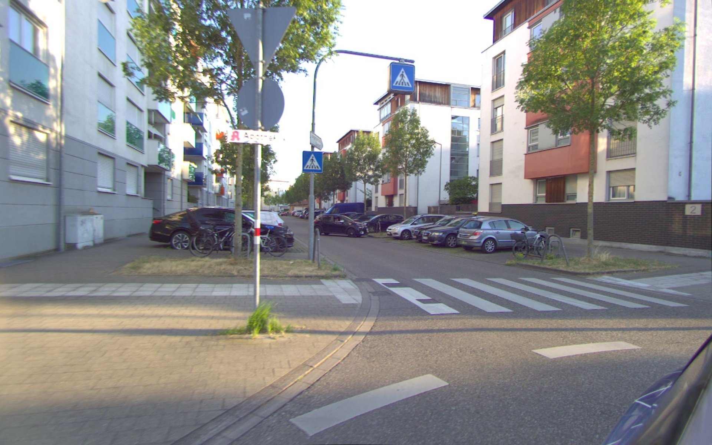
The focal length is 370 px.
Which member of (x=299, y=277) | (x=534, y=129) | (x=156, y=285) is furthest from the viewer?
(x=534, y=129)

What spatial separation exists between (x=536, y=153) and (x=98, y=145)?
67.6 ft

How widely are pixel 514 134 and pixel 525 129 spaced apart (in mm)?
997

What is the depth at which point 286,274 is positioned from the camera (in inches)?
316

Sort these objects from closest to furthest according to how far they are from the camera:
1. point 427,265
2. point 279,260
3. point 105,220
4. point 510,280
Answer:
point 510,280, point 279,260, point 427,265, point 105,220

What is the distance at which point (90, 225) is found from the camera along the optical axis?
39.4ft

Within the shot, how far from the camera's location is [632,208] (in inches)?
614

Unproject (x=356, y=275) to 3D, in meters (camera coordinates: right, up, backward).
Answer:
(0.13, -1.32, -8.85)

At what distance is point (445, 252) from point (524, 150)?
10.4 metres

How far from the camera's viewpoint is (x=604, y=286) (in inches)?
334

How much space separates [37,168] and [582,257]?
16.2 m

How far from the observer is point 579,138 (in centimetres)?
1760

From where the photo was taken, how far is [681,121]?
46.6 feet

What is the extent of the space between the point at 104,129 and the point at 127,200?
3.71 metres

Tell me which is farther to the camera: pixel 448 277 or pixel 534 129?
pixel 534 129

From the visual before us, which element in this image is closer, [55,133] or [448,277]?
[448,277]

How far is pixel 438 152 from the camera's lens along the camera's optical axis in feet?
128

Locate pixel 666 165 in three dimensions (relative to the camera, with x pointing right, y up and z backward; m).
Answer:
(12.30, 1.99, -14.36)

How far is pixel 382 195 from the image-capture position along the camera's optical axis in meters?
46.3

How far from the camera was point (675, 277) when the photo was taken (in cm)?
940

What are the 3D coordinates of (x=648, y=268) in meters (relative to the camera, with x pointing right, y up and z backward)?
(8.53, -1.37, -10.55)

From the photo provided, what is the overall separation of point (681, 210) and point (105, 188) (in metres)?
22.1

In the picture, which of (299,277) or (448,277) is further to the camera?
(448,277)
